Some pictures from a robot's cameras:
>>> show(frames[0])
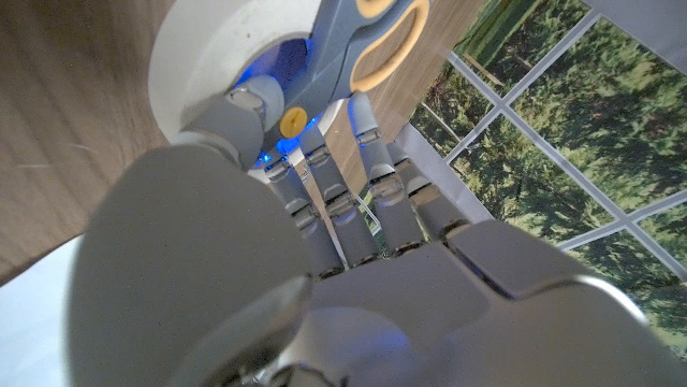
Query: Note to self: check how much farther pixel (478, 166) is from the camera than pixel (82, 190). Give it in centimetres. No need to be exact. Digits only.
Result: 28
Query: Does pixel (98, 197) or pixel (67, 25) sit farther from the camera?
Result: pixel (98, 197)
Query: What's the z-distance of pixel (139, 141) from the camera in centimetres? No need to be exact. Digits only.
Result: 11
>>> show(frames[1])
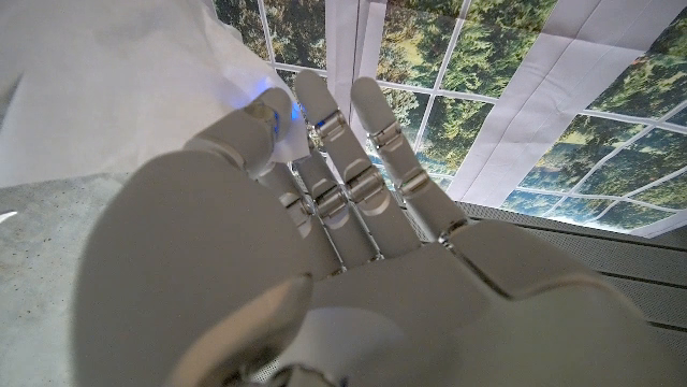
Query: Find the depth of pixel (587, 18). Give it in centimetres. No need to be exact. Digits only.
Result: 34
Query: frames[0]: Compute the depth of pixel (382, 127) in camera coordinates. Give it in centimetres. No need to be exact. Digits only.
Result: 38
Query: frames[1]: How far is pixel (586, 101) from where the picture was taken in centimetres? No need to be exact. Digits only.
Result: 42
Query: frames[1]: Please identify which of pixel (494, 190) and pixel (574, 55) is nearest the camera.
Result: pixel (574, 55)
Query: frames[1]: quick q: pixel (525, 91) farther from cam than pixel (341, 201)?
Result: Yes.
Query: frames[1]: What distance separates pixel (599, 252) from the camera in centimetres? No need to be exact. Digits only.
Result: 133
